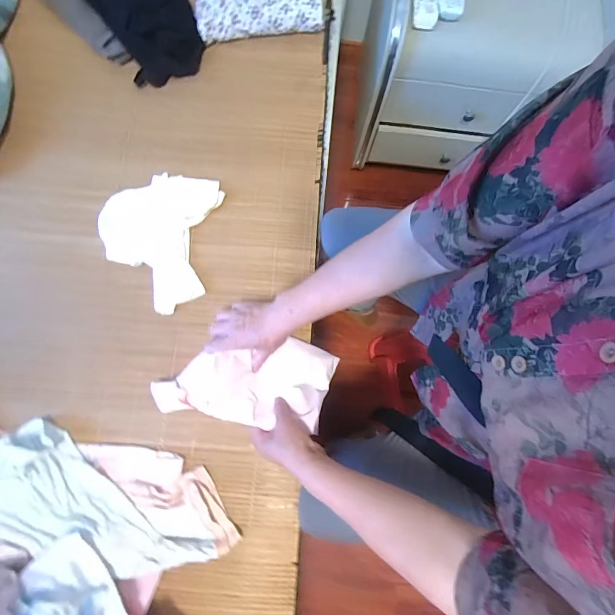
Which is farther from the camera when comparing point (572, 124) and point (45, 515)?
point (45, 515)

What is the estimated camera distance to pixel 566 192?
235mm

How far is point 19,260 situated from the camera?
603mm

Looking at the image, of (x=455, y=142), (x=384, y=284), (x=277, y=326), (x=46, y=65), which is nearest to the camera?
(x=384, y=284)

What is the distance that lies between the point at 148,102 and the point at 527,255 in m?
0.728

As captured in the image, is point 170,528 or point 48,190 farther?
point 48,190

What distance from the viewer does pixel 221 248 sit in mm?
629

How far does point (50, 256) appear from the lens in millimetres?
610

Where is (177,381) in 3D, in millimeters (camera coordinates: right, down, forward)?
(-195, 110, 534)

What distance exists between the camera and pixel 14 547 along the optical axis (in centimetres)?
46.2

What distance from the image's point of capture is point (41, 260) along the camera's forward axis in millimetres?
608

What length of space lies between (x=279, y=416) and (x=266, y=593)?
251 millimetres

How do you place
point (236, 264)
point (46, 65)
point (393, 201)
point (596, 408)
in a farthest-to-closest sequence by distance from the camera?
point (393, 201) → point (46, 65) → point (236, 264) → point (596, 408)

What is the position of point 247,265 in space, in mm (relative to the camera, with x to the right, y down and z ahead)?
(-104, -73, 621)

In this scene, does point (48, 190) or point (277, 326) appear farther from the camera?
point (48, 190)

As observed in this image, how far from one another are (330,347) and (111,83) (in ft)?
2.571

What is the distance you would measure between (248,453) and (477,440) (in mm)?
336

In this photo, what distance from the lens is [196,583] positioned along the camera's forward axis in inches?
19.98

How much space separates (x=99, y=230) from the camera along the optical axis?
61.9cm

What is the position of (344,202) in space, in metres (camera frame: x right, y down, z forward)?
(0.118, -0.338, 1.150)

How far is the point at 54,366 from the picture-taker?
1.884 ft

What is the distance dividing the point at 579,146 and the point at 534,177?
32 millimetres

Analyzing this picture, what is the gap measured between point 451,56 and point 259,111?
16.93 inches
